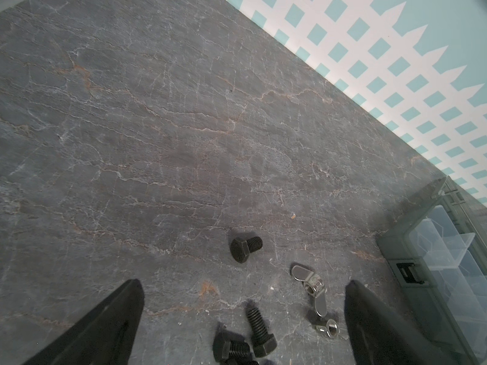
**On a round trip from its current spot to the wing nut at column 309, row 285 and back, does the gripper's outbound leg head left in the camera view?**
No

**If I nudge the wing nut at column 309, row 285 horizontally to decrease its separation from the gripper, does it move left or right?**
Left

